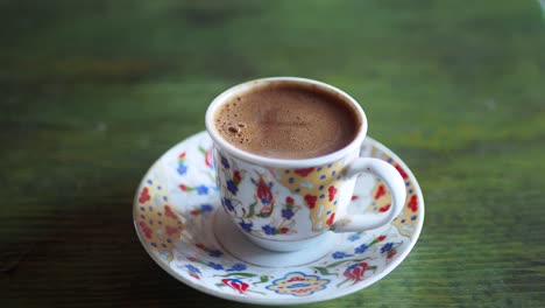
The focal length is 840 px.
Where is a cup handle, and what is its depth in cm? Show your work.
Location: (393, 187)
Edge pixels: (358, 230), (389, 163)
Size in the image = √((389 - 358)² + (230 - 163)²) = 74 px
Real size ≈ 2.8 cm
Distance = focal length · real size / size in the image = 840 · 2.8 / 74 = 31.8 cm
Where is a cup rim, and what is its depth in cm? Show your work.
Location: (283, 161)
Edge pixels: (205, 120), (366, 133)
Size in the image = √((366 - 205)² + (133 - 120)²) = 162 px
Real size ≈ 6.1 cm
Distance = focal length · real size / size in the image = 840 · 6.1 / 162 = 31.6 cm
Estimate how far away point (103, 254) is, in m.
0.344
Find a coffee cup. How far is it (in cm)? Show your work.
Location: (294, 161)
Edge pixels: (219, 96), (368, 229)
Size in the image = √((368 - 219)² + (229 - 96)²) = 200 px
Real size ≈ 7.8 cm
Distance = focal length · real size / size in the image = 840 · 7.8 / 200 = 32.8 cm
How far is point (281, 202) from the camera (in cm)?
32.2
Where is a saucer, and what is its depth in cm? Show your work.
Location: (247, 265)
Edge pixels: (135, 221), (410, 249)
Size in the image = √((410 - 135)² + (249 - 221)²) = 276 px
Real size ≈ 11.1 cm
Distance = focal length · real size / size in the image = 840 · 11.1 / 276 = 33.8 cm
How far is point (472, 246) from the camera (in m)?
0.348
